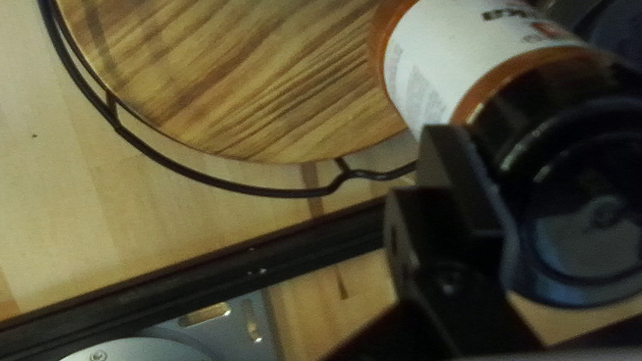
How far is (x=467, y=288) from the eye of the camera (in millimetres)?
113

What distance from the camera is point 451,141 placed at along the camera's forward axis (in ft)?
0.472

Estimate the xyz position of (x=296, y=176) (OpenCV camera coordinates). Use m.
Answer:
(-0.013, -0.002, 0.423)

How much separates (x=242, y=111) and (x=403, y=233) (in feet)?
0.799

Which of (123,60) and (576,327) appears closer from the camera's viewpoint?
(123,60)

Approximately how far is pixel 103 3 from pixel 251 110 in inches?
3.29

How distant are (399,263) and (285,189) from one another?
0.950 ft

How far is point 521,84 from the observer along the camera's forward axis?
0.152 meters

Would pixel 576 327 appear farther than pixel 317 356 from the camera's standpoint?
Yes

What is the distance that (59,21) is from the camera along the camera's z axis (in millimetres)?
331

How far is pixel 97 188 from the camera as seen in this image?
0.391 meters

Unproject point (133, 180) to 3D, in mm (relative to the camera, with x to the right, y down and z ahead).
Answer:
(-93, 0, 395)

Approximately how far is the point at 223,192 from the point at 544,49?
273 millimetres

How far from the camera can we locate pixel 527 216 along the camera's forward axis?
14.6 centimetres

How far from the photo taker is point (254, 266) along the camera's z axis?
16.87 inches

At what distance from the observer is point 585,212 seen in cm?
14.7

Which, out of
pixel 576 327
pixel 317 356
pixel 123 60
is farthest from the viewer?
pixel 576 327

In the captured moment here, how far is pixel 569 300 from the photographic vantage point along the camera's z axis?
155 millimetres

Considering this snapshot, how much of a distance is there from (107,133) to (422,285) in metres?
0.293

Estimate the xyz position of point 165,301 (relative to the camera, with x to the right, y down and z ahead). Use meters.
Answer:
(-0.081, 0.063, 0.416)

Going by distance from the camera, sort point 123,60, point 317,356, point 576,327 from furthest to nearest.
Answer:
point 576,327 → point 317,356 → point 123,60
